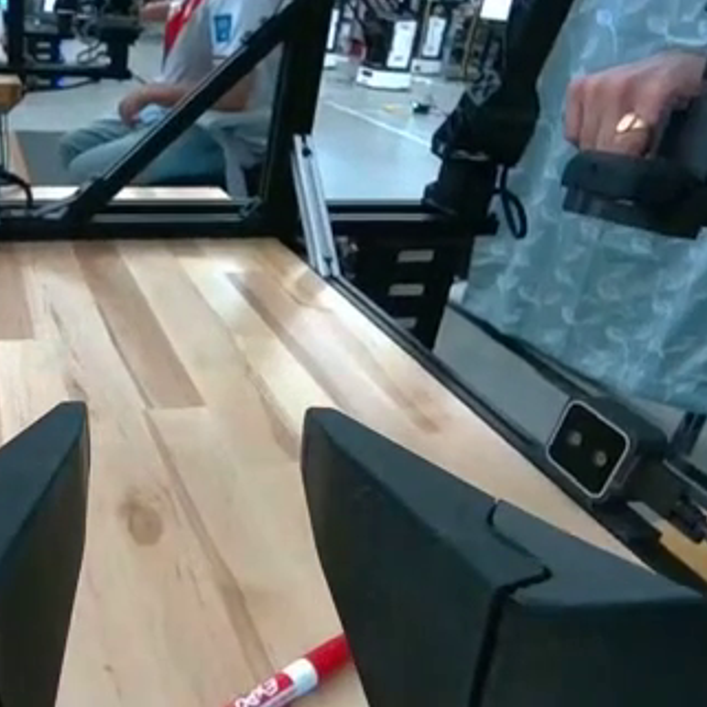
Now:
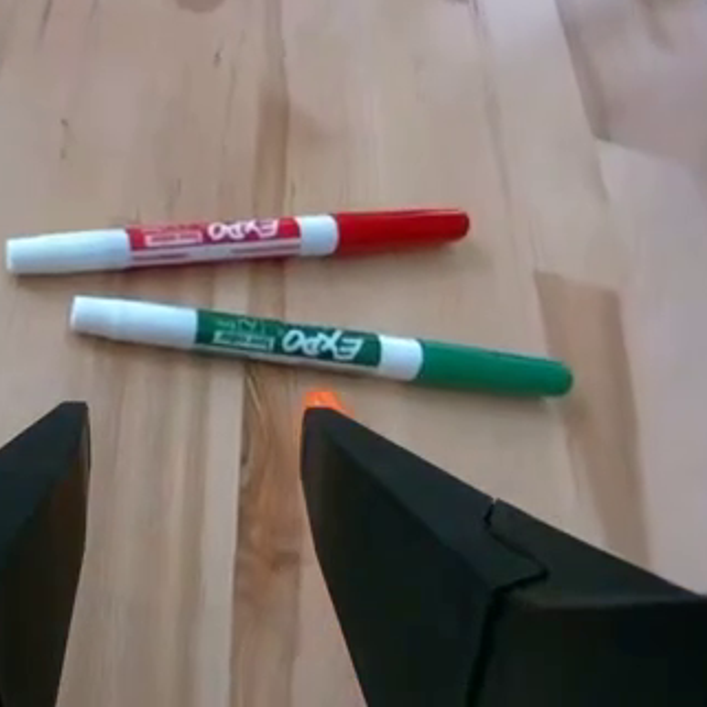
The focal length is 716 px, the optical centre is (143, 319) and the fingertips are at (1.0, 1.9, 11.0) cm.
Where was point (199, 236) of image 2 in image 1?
out of view
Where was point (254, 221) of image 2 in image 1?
[260, 686]
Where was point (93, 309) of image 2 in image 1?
out of view
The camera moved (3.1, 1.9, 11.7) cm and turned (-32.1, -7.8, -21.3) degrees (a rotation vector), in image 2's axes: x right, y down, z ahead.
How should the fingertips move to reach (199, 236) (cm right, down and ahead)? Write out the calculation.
In image 1: out of view, so can't triangulate
Depth by eye ≈ 18.6 cm
Right of the camera = (x - centre x) * depth / focal length = (199 - 143) * 18.6 / 716 = 1.5 cm
Down from the camera = (y - centre y) * depth / focal length = (236 - 319) * 18.6 / 716 = -2.2 cm
Offset = (right, down, depth) - fingertips = (1.5, -2.2, 18.6) - (1.0, 1.9, 11.0) = (0.5, -4.1, 7.6) cm
Between the fingers? no
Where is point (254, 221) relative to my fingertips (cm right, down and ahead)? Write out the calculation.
In image 1: (260, 686)
Lens distortion: too large to triangulate
Depth by eye ≈ 19.3 cm
Right of the camera = (x - centre x) * depth / focal length = (254 - 143) * 19.3 / 716 = 3.0 cm
Down from the camera = (y - centre y) * depth / focal length = (221 - 319) * 19.3 / 716 = -2.6 cm
Offset = (right, down, depth) - fingertips = (3.0, -2.6, 19.3) - (1.0, 1.9, 11.0) = (2.0, -4.5, 8.3) cm
Between the fingers? no
